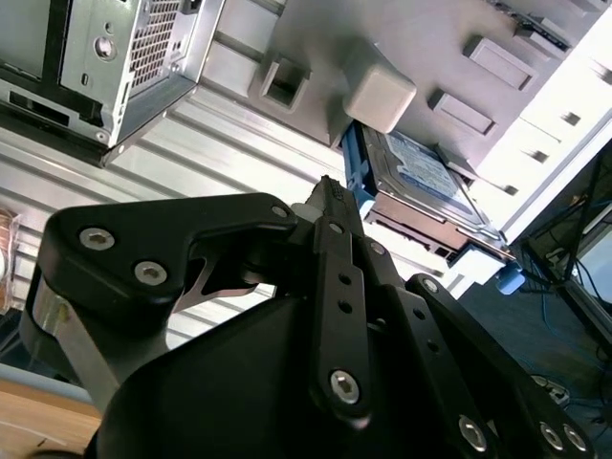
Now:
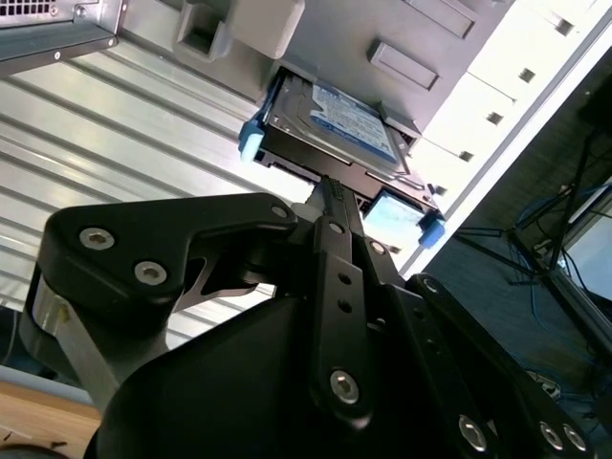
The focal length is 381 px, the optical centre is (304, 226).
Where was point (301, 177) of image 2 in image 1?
[398, 232]
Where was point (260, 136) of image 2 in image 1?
[373, 201]
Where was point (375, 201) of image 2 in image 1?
[461, 252]
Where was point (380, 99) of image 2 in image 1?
[436, 141]
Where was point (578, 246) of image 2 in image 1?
[590, 254]
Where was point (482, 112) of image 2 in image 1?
[528, 151]
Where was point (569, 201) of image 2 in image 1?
[583, 211]
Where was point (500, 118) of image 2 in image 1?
[546, 156]
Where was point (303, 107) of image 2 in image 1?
[390, 164]
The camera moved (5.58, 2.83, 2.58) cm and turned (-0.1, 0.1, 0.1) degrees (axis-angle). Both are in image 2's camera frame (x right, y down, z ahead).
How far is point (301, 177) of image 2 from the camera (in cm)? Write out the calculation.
Match in image 1: (398, 232)
Lens distortion: small
Without the rotation = (398, 232) rotated by (0.1, -0.1, -0.1) degrees = (397, 231)
Disparity in x = 397 - 301 = 96 px
Pixels from centre = 397 - 304 = 93 px
Depth = (focal length * move right - pixels from centre * move ahead) / disparity = (381 * 5.58 - 93 * 2.58) / 96 = (2125.98 - 239.94) / 96 = 1886.04 / 96 = 19.6 cm
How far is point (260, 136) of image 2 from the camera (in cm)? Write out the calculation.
Match in image 1: (373, 201)
Lens distortion: small
Without the rotation = (373, 201) rotated by (0.1, -0.1, -0.1) degrees = (372, 200)
Disparity in x = 372 - 260 = 112 px
Pixels from centre = 372 - 304 = 68 px
Depth = (focal length * move right - pixels from centre * move ahead) / disparity = (381 * 5.58 - 68 * 2.58) / 112 = (2125.98 - 175.44) / 112 = 1950.54 / 112 = 17.4 cm
